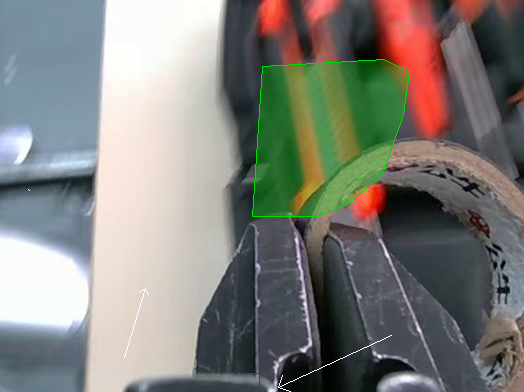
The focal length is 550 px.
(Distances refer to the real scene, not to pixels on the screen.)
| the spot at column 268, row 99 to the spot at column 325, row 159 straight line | 36 millimeters |
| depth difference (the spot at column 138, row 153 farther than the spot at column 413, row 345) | 172 millimeters |
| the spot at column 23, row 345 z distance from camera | 389 millimeters |
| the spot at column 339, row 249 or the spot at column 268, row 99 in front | the spot at column 339, row 249 |
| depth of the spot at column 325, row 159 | 204 millimeters |
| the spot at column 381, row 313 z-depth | 65 millimeters |
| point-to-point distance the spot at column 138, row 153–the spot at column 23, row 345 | 231 millimeters |
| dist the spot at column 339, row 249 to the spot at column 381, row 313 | 14 millimeters |
